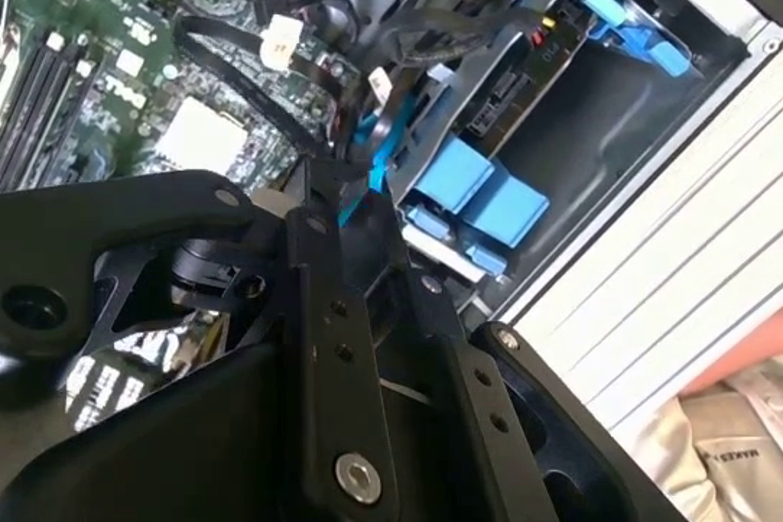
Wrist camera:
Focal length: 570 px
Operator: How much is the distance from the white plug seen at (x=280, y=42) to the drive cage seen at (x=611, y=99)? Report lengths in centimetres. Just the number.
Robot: 16
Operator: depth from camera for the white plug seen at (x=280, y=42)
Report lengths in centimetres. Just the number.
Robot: 24
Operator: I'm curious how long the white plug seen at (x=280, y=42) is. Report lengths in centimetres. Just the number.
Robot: 2
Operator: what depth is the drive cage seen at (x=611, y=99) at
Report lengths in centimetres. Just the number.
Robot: 27
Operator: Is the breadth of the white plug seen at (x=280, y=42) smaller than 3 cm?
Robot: yes
